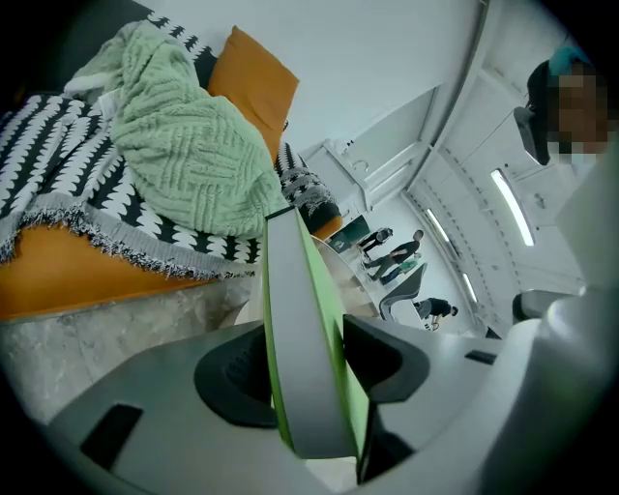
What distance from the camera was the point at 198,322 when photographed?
42.3cm

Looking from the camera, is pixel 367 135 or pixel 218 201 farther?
pixel 367 135

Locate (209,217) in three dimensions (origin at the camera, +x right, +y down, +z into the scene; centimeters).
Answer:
(-17.3, -4.9, 21.6)

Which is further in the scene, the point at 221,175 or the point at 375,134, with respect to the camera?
the point at 375,134

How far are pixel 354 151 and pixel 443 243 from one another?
4874mm

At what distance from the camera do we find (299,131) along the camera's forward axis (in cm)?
80.9

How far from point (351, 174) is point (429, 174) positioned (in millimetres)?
3761

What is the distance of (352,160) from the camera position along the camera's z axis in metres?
1.765

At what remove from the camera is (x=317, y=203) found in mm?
581

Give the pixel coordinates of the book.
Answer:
(299,338)

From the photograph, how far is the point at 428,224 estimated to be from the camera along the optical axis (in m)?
4.325

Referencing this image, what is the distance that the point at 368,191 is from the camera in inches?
39.91

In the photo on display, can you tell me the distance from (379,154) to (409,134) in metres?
0.704

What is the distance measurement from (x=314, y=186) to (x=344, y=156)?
0.825 meters

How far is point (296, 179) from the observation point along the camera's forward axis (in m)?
0.608

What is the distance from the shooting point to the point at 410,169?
3.219 meters

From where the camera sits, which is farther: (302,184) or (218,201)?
(302,184)

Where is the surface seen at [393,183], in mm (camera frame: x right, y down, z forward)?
(2253, -1728, 3532)
